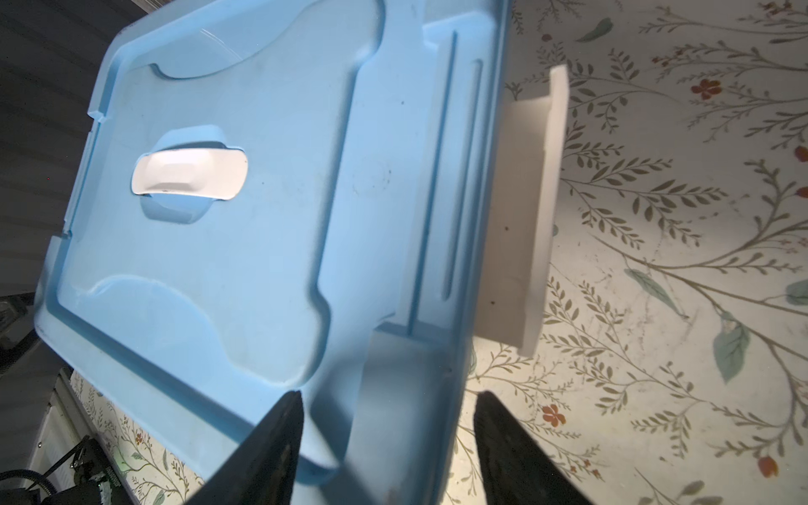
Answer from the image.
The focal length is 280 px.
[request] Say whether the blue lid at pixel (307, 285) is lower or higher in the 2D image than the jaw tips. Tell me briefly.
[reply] The blue lid at pixel (307, 285) is higher in the 2D image.
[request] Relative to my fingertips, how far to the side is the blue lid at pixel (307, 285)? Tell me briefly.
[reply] Close to 0.029 m left.
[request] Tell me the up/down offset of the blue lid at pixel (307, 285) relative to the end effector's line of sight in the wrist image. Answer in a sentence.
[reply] Move 0.028 m up.
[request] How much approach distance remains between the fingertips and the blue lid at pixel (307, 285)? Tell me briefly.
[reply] 0.027 m or so.
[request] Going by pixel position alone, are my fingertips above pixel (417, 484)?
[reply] Yes.
